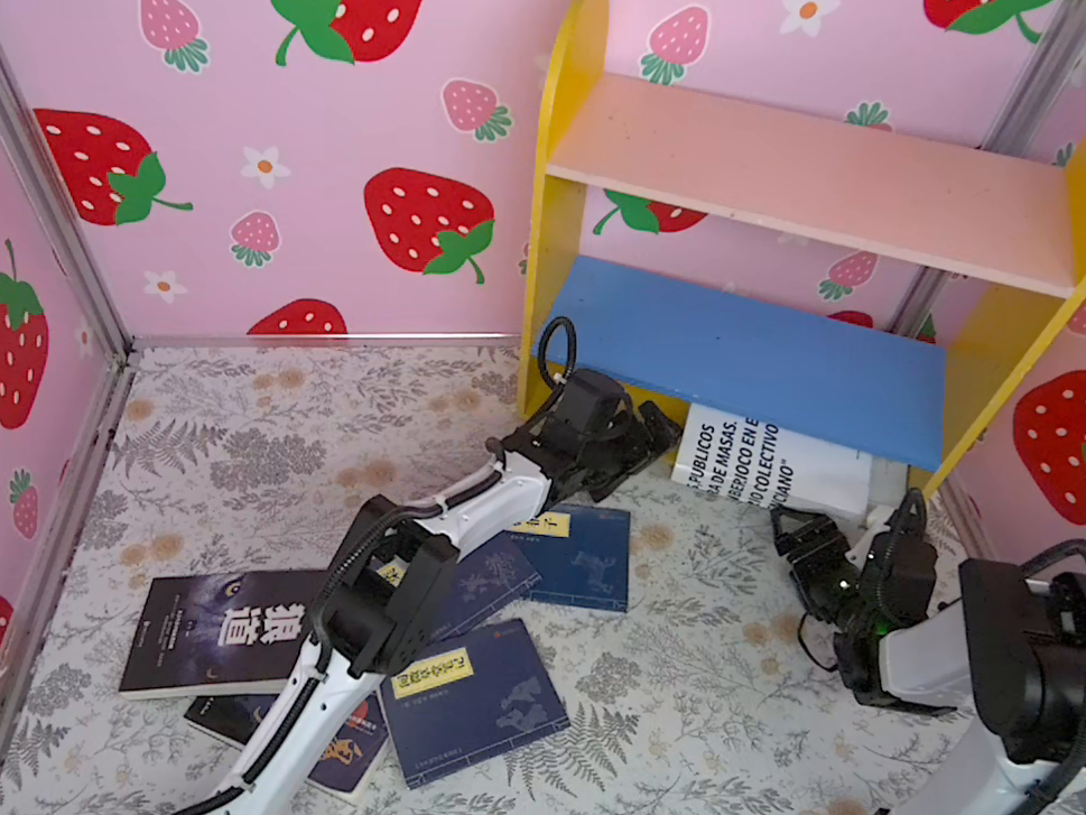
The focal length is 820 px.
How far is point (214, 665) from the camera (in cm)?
88.9
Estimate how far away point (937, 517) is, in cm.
104.6
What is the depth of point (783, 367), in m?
1.026
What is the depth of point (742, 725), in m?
0.877
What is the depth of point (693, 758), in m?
0.856
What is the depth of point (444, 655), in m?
0.900
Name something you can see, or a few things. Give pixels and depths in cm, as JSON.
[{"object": "black book white chinese title", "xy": [198, 636], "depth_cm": 91.6}]
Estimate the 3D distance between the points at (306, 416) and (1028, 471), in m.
0.923
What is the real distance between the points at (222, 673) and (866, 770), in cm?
68.4
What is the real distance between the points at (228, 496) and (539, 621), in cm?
43.4
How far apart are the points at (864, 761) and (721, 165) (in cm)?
63.6
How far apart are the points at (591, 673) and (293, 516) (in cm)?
41.8
